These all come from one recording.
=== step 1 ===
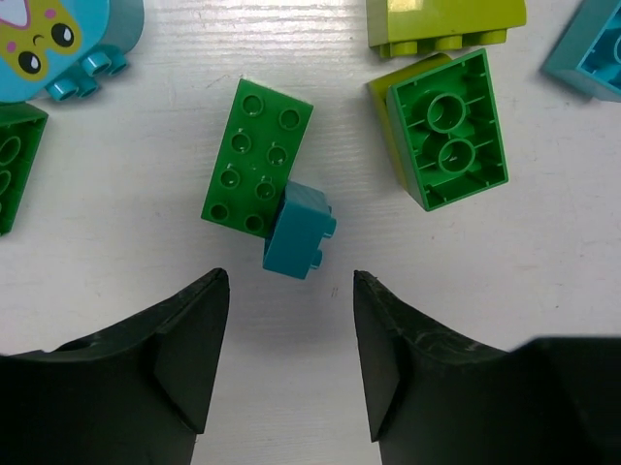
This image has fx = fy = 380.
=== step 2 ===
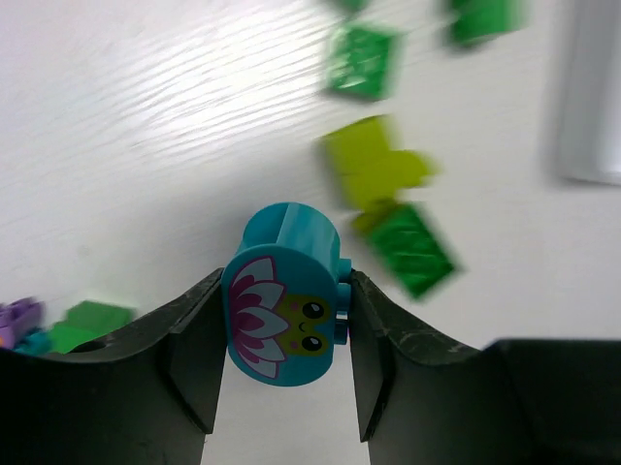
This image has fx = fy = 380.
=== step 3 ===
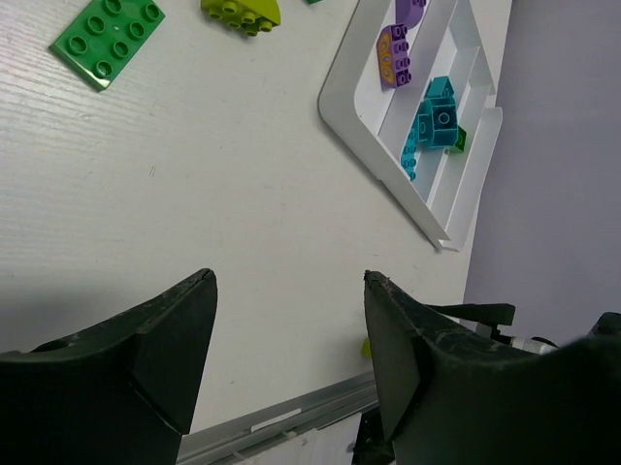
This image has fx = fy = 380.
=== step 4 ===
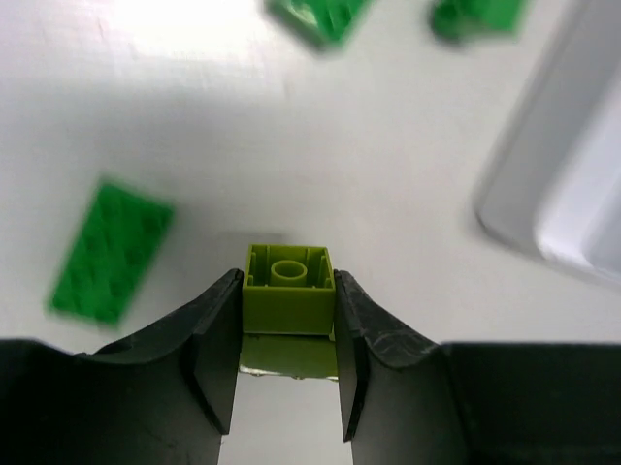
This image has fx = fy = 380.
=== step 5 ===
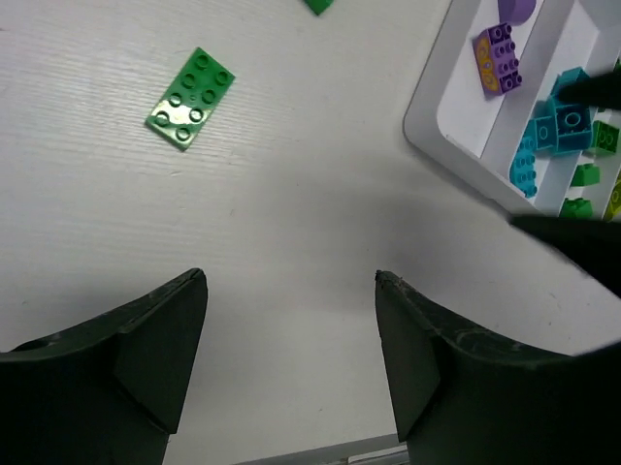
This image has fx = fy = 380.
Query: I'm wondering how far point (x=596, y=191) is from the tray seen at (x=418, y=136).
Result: approx. 28.7 cm
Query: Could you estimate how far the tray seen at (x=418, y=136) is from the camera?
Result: approx. 33.4 cm
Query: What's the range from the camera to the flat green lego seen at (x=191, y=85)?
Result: approx. 25.3 cm
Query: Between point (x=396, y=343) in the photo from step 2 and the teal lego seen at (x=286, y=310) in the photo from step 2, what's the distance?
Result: approx. 5.4 cm
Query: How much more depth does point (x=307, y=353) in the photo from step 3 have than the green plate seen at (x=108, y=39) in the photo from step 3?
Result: approx. 19.0 cm
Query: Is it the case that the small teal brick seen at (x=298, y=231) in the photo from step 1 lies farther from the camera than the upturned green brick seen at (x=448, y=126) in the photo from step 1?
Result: yes
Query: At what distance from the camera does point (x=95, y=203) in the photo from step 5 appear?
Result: approx. 24.6 cm
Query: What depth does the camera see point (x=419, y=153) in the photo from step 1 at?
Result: approx. 14.0 cm
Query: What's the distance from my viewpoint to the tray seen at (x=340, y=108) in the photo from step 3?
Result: approx. 34.3 cm
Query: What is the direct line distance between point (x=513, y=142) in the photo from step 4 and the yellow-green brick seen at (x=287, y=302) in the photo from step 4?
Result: approx. 15.0 cm
